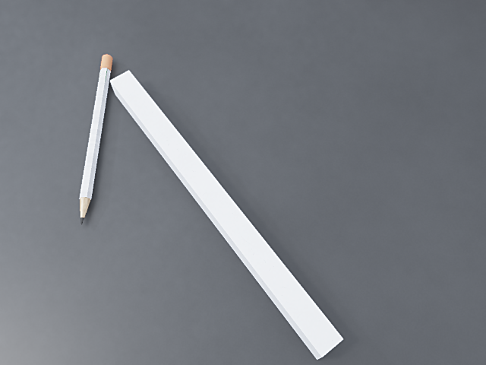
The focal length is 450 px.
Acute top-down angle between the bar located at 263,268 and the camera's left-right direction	53 deg
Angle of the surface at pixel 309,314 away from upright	90 deg
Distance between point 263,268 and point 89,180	12.0 centimeters
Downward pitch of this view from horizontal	64 deg
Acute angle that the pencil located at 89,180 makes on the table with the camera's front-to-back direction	2 deg
